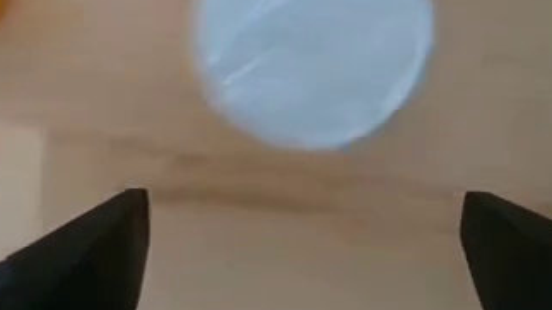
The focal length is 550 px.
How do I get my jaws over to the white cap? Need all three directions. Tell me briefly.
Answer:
The white cap is 0.1cm left, 3.6cm up and 0.4cm forward.
